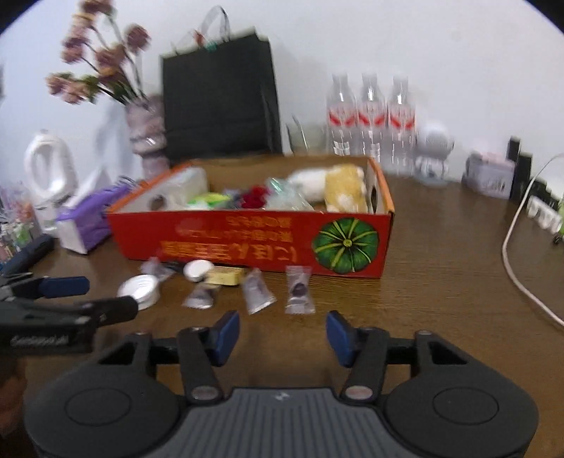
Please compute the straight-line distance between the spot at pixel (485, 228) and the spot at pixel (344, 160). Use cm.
24.9 cm.

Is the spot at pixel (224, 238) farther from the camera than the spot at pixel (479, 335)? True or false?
True.

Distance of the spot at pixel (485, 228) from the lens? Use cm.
30.7 cm.

